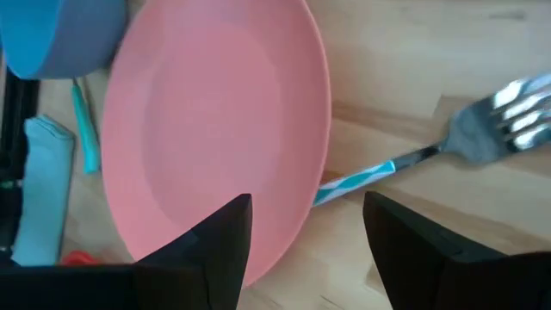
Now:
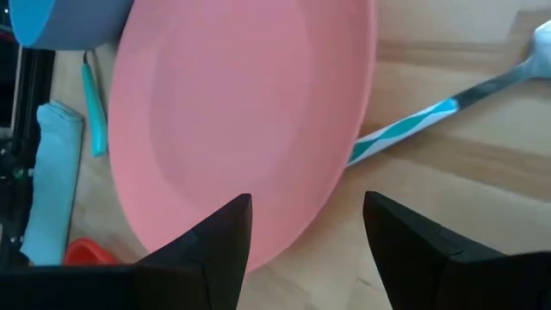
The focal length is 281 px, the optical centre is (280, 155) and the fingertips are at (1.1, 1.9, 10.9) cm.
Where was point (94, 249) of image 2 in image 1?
[88, 260]
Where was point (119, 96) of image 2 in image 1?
[111, 118]
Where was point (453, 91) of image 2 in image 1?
[394, 153]
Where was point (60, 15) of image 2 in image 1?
[57, 51]
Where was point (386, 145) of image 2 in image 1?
[343, 193]
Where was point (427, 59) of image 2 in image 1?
[373, 123]
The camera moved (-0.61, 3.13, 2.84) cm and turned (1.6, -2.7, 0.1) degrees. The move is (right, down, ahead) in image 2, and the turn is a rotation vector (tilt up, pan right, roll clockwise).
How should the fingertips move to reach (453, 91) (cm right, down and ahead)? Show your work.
Match in image 1: (394, 153)
Lens distortion: small
With the camera's turn undone = (394, 153) rotated by (-1.6, 2.7, -0.1) degrees = (410, 161)
Disparity in y = 161 − 91 = 70 px
Pixels from centre = 161 − 155 = 6 px
Depth = (focal length × move down − pixels from centre × move ahead) ÷ disparity = (281 × 3.13 − 6 × 2.84) ÷ 70 = (879.53 − 17.04) ÷ 70 = 862.49 ÷ 70 = 12.3 cm
Right of the camera = (x − centre x) × depth ÷ focal length = (453 − 280) × 12.3 ÷ 281 = 7.6 cm
Down from the camera = (y − centre y) × depth ÷ focal length = (91 − 155) × 12.3 ÷ 281 = -2.8 cm
From the fingertips = (right, down, depth) − fingertips = (7.6, -2.8, 12.3) − (1.1, 1.9, 10.9) = (6.5, -4.7, 1.4) cm
Would the fingertips close on that exact spot? no
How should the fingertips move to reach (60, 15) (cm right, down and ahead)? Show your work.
Match in image 1: (57, 51)
Lens distortion: small
With the camera's turn undone = (57, 51) rotated by (-1.6, 2.7, -0.1) degrees = (80, 64)
Disparity in y = 64 − 15 = 49 px
Pixels from centre = 64 − 155 = -91 px
Depth = (focal length × move down − pixels from centre × move ahead) ÷ disparity = (281 × 3.13 − (-91) × 2.84) ÷ 49 = (879.53 − (-258.44)) ÷ 49 = 1137.97 ÷ 49 = 23.2 cm
Right of the camera ≈ -18.4 cm
Down from the camera ≈ -11.7 cm
From the fingertips = (right, down, depth) − fingertips = (-18.4, -11.7, 23.2) − (1.1, 1.9, 10.9) = (-19.5, -13.6, 12.3) cm
Would the fingertips close on that exact spot? no
